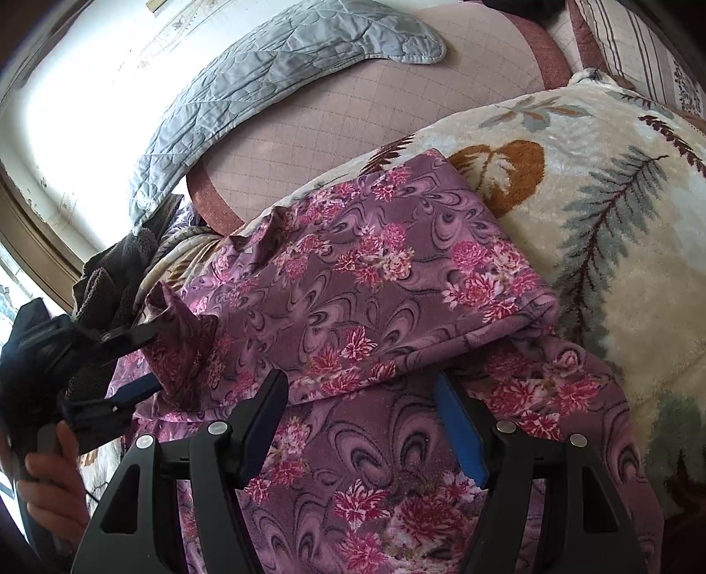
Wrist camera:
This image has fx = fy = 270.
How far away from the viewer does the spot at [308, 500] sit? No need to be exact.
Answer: 104 millimetres or so.
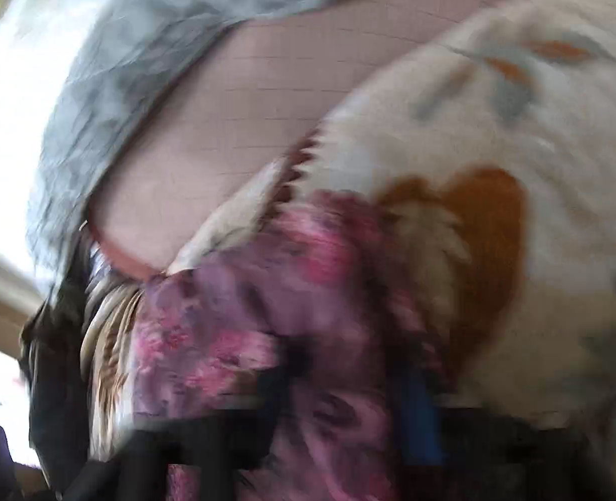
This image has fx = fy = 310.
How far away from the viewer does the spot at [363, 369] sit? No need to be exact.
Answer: 110 millimetres or so.
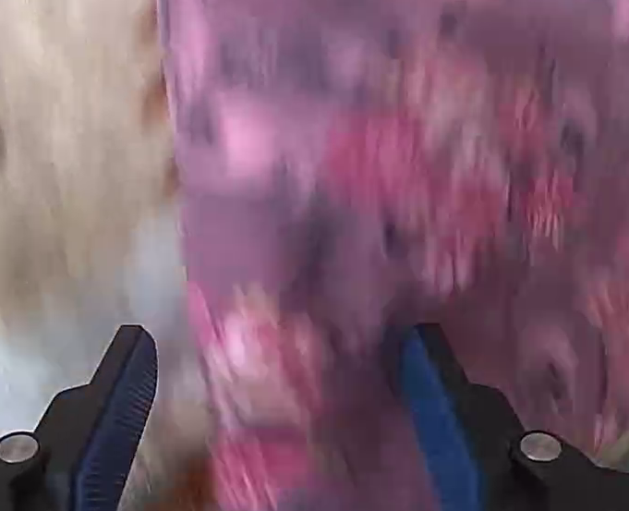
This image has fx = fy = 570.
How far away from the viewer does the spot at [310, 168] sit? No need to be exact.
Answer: 114 millimetres or so.
